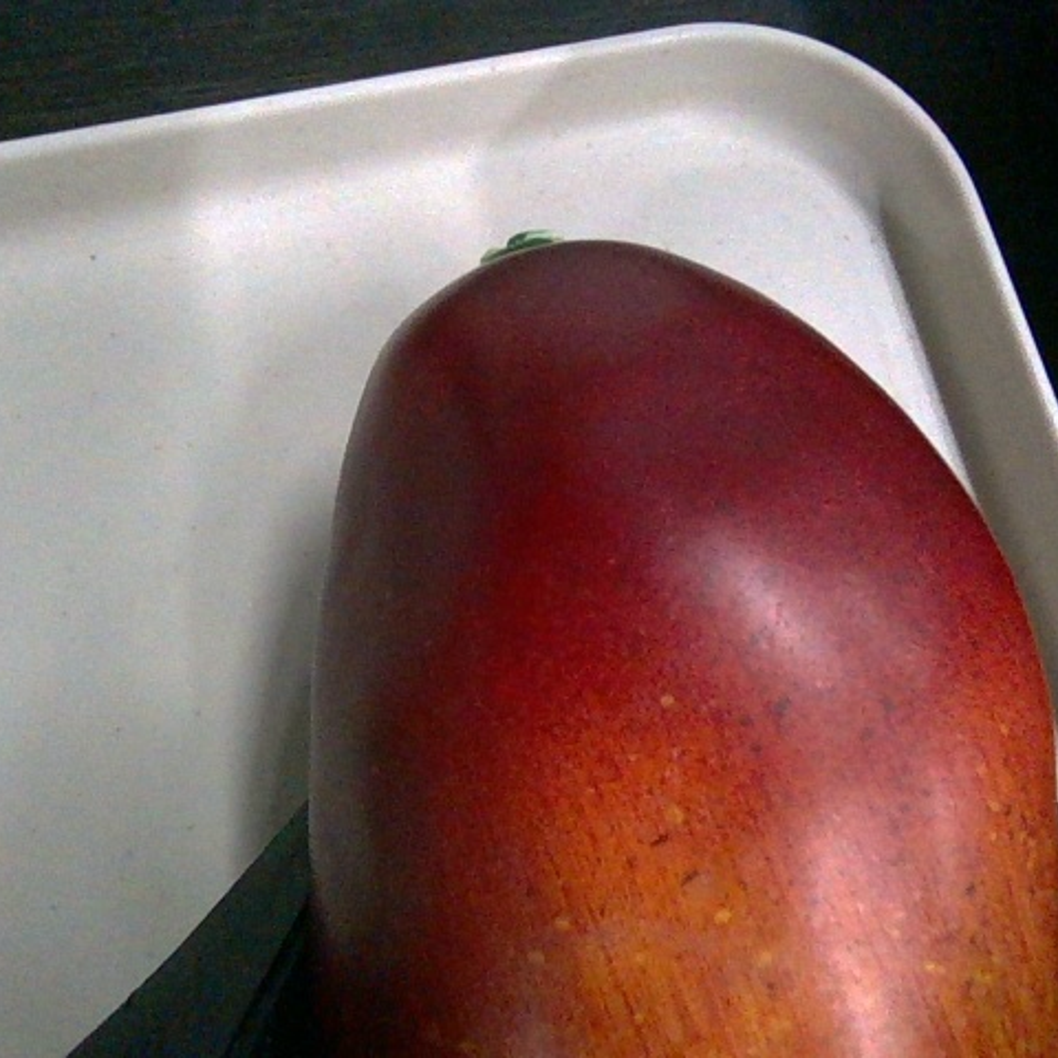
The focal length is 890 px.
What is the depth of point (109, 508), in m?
0.116
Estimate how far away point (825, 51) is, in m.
0.120
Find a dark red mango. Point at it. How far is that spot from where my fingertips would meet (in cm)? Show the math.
Where the fingertips would meet: at (650, 749), depth ≈ 10.0 cm
Dark red mango: at (686, 765), depth ≈ 5.8 cm
Ahead = object depth − fingertip depth = 5.8 − 10.0 = -4.2 cm
Right of the fingertips ≈ -0.1 cm
Down from the fingertips ≈ -0.9 cm
Distance = √(ahead² + right² + down²) = √((-4.2)² + (-0.1)² + (-0.9)²) = 4.3 cm
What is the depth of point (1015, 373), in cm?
10.7
